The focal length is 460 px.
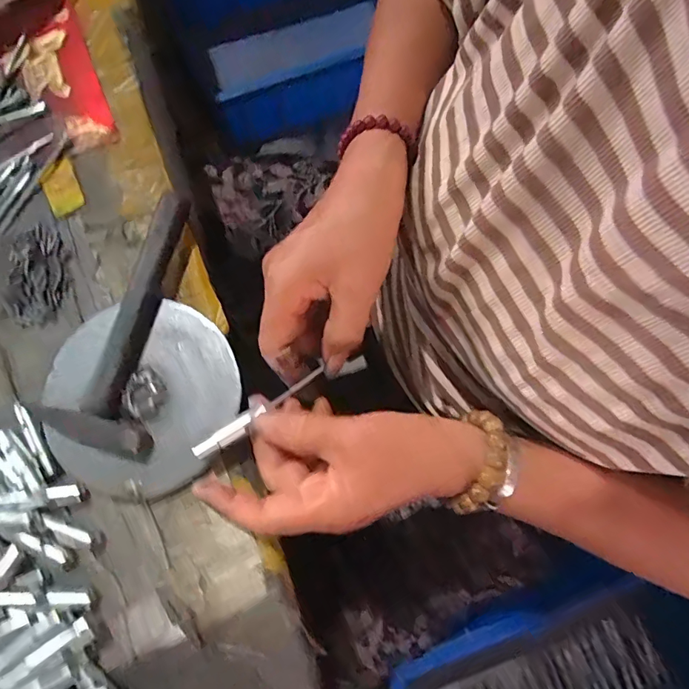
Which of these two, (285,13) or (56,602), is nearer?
(56,602)

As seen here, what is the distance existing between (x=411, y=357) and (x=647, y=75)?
264 mm

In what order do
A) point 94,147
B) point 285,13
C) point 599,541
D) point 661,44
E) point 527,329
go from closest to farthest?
point 661,44
point 527,329
point 599,541
point 94,147
point 285,13

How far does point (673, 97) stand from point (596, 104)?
0.03 meters

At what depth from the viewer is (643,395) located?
0.23 metres

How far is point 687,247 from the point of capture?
7.05 inches

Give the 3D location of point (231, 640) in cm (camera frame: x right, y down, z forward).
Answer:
(-6.8, 17.8, 27.6)

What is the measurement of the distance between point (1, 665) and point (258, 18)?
1.16 metres

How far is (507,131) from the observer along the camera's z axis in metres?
0.23

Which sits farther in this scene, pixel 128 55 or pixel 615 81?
pixel 128 55

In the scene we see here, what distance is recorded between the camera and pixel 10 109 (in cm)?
35.8

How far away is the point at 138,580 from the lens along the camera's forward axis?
0.926 ft

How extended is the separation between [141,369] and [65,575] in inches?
5.22

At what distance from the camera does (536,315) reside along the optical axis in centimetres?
25.3

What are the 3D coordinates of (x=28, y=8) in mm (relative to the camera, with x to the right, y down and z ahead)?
(-270, -287, 393)

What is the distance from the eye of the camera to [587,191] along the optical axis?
0.21 m

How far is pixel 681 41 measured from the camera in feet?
0.53

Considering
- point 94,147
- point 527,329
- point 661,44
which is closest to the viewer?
point 661,44

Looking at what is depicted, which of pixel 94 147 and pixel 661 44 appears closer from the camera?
pixel 661 44

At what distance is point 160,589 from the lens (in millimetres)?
280

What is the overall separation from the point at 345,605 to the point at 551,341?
1.070 feet

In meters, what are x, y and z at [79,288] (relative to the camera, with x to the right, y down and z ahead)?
(-0.191, -0.040, 0.331)

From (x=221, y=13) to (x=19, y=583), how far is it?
102.4 centimetres
